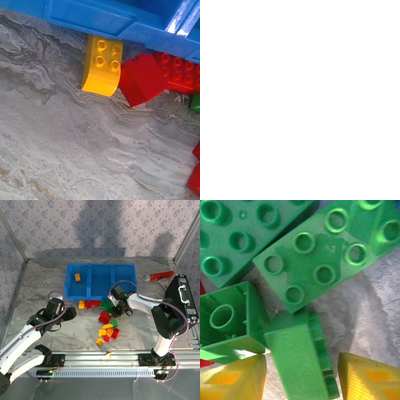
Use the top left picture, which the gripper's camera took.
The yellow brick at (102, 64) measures 3.4 cm across.
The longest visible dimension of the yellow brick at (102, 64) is 5.3 cm.
